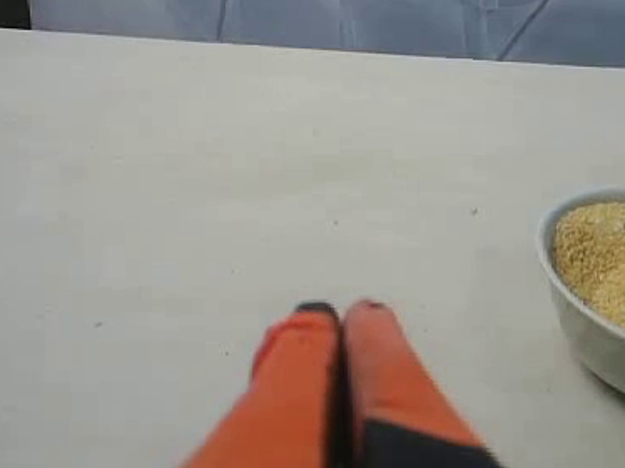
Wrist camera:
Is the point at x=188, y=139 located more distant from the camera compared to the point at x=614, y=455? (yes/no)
Yes

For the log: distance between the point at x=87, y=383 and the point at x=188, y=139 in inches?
About 8.6 in

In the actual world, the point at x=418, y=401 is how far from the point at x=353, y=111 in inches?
About 20.2 in

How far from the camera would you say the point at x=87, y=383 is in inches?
About 14.8 in

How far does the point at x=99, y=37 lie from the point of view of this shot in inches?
About 27.2 in

